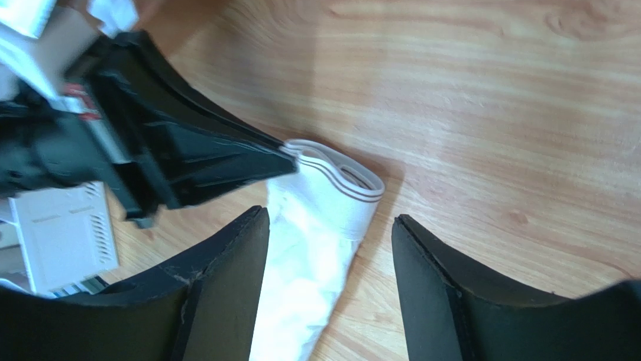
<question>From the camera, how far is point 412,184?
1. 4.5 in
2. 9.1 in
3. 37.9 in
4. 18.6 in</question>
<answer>2</answer>
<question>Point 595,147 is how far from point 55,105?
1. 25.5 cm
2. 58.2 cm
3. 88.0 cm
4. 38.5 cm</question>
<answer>1</answer>
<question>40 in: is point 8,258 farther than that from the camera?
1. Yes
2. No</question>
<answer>2</answer>
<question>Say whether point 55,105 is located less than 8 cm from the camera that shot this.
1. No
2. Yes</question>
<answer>1</answer>
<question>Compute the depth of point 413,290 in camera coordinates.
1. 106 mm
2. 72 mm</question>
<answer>1</answer>
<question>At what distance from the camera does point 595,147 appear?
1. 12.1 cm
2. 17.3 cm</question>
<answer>2</answer>
